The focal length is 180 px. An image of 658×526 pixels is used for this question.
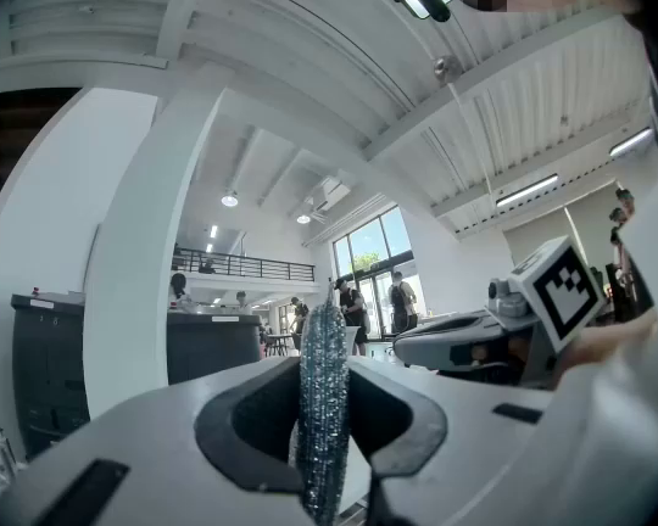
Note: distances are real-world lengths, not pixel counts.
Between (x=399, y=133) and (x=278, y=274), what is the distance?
255.10 inches

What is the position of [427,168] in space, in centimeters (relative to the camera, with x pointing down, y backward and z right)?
(-130.6, -222.4, 138.0)

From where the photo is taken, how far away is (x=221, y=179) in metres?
5.128

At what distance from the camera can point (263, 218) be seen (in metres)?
6.851

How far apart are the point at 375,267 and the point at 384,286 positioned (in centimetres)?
74.7

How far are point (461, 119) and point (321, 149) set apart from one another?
159.7 cm

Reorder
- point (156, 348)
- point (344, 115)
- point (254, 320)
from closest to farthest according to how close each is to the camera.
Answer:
1. point (156, 348)
2. point (254, 320)
3. point (344, 115)

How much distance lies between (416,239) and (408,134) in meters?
4.074

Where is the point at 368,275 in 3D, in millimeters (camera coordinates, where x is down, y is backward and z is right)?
(460, -6492, 1426)

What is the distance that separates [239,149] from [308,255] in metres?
5.012

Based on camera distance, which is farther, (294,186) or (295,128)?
(294,186)

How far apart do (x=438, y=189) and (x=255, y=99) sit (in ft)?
9.414

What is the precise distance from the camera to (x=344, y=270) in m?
7.322

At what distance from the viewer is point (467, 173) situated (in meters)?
2.240

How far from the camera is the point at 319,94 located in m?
1.243

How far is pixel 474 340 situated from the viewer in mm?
117

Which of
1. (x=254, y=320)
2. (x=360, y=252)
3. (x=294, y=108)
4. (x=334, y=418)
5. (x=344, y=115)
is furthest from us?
(x=360, y=252)

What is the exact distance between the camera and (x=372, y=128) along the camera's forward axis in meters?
1.638

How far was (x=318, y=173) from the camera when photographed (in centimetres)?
536.0

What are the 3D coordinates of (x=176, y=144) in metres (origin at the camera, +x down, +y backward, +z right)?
(-0.478, -0.505, -0.602)

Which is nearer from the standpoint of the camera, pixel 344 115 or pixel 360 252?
pixel 344 115

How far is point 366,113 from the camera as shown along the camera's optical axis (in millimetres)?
1469

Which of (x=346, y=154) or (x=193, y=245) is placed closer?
(x=346, y=154)
